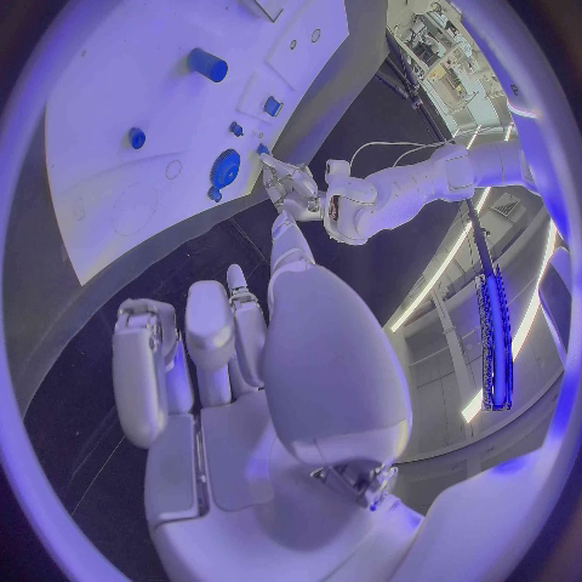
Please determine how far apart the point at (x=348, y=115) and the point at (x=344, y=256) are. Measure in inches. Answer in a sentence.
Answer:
Measured point to point, the point at (x=348, y=115) and the point at (x=344, y=256) are 27.1 in apart.
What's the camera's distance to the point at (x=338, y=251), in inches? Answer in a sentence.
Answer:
The image puts the point at (x=338, y=251) at a depth of 41.0 in.
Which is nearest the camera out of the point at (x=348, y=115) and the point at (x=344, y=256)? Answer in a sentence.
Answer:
Looking at the point at (x=348, y=115) and the point at (x=344, y=256), what sits nearer the lens is the point at (x=348, y=115).
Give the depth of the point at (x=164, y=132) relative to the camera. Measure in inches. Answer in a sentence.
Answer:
The z-distance from the camera to the point at (x=164, y=132) is 4.1 in.
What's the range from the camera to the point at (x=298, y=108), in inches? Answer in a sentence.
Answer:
Along the camera's viewing axis, the point at (x=298, y=108) is 10.8 in out.
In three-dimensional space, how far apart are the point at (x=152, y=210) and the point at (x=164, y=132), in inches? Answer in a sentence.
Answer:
The direct distance between the point at (x=152, y=210) and the point at (x=164, y=132) works out to 3.7 in.
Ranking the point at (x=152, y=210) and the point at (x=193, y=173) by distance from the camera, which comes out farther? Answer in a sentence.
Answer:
Of the point at (x=152, y=210) and the point at (x=193, y=173), the more distant from the viewpoint is the point at (x=193, y=173).
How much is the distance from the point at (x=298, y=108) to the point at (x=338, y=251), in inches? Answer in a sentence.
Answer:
A straight line from the point at (x=298, y=108) to the point at (x=338, y=251) would be 33.1 in long.
